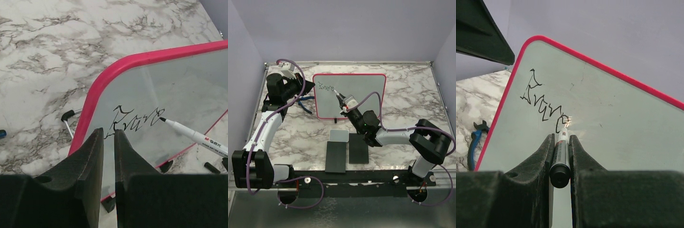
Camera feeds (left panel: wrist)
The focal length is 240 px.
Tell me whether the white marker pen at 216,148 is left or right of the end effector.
Right
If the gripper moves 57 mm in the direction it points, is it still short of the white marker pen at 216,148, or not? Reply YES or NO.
NO
